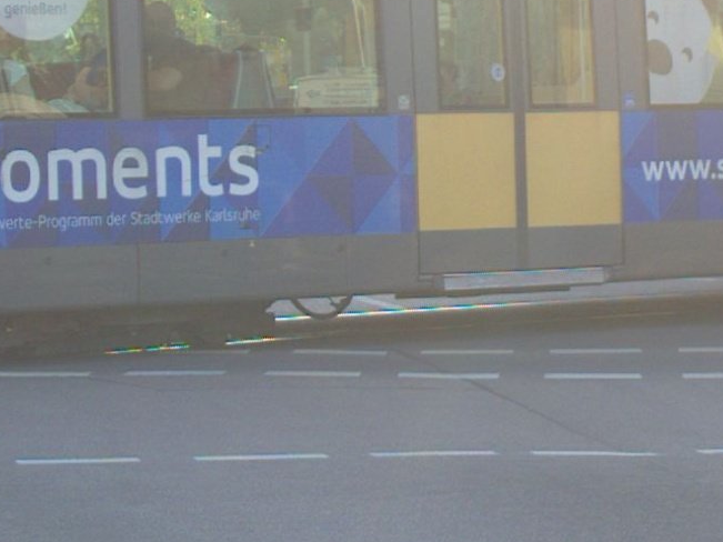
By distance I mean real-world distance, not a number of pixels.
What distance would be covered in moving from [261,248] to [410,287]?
3.45 ft

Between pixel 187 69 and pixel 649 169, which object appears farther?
pixel 649 169

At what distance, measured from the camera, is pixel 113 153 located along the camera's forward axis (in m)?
19.8

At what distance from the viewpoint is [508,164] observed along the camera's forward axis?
70.7 feet

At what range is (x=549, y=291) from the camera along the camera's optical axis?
21.9 m

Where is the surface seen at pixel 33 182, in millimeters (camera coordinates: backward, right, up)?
(-19435, -1673, 445)

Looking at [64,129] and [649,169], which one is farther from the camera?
[649,169]

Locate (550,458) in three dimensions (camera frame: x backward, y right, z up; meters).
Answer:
(-15.17, 0.75, -0.74)

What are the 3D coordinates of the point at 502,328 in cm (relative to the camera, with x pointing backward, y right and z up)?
(-2244, 83, -33)

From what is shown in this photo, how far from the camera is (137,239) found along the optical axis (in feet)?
65.1

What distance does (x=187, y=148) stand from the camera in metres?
20.0

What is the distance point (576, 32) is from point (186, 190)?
9.65ft

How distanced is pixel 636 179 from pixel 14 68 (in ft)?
13.8

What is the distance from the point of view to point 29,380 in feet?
62.2

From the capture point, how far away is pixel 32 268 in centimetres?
1944

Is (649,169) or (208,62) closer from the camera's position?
(208,62)

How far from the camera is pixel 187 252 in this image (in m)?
20.0

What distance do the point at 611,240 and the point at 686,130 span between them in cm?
91

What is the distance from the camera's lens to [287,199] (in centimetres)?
2046

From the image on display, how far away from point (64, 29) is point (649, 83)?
13.5ft

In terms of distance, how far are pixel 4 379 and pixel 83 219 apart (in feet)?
3.65
